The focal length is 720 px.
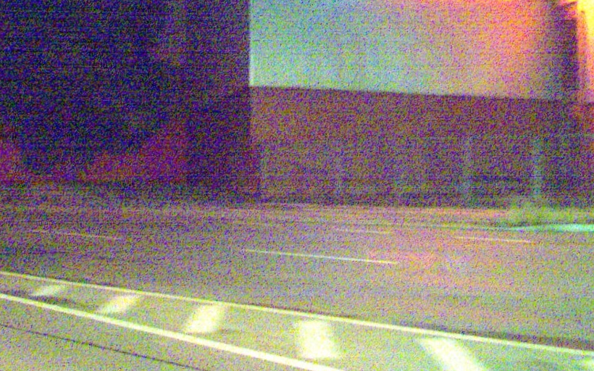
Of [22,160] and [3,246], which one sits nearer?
[3,246]

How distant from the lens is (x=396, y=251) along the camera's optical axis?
1180 centimetres

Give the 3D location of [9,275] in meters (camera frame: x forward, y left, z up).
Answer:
(10.24, 3.80, -1.15)

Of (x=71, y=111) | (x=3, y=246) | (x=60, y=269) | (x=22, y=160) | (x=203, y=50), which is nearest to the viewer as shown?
(x=60, y=269)

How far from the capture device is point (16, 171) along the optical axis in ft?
136

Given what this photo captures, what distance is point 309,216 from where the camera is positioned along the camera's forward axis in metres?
20.7

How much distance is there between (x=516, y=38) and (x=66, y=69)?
20289mm

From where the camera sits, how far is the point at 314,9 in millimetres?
29678

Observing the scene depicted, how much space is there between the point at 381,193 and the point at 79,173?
64.6ft

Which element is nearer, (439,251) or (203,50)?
(439,251)

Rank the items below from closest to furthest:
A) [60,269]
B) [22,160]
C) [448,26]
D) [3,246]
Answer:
[60,269] < [3,246] < [448,26] < [22,160]

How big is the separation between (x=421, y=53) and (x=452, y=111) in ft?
9.53

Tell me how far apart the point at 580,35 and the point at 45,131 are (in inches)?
992

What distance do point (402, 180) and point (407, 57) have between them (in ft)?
25.8

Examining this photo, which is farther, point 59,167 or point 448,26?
point 59,167

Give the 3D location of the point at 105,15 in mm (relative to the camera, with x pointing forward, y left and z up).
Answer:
(33934, 8638, 7578)

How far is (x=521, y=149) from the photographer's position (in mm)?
32826

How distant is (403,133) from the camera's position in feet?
102

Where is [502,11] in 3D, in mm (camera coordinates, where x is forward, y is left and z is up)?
(32448, -9551, 7885)

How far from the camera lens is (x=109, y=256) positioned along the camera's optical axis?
1207 cm

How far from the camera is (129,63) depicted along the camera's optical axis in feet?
109

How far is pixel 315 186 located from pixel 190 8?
685 inches

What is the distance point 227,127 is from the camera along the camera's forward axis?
3319 cm
